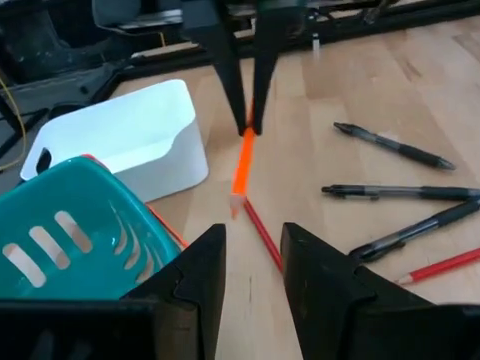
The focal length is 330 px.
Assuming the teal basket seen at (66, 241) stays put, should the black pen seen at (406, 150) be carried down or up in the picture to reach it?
down

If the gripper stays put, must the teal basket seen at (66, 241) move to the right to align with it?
yep

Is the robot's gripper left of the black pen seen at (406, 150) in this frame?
yep

